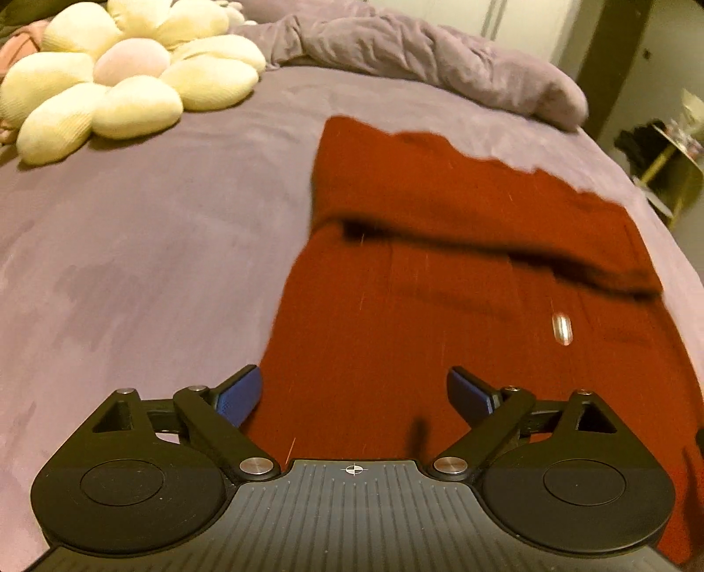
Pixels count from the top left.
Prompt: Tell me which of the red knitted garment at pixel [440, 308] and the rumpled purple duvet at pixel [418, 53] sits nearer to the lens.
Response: red knitted garment

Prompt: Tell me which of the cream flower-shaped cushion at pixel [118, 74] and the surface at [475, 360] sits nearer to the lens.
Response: surface at [475, 360]

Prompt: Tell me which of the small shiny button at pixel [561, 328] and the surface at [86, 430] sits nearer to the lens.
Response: surface at [86, 430]

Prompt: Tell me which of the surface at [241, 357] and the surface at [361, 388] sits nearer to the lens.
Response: surface at [361, 388]

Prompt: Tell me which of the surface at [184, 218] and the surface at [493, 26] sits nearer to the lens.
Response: surface at [184, 218]

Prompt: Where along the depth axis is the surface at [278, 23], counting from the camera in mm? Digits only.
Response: 619

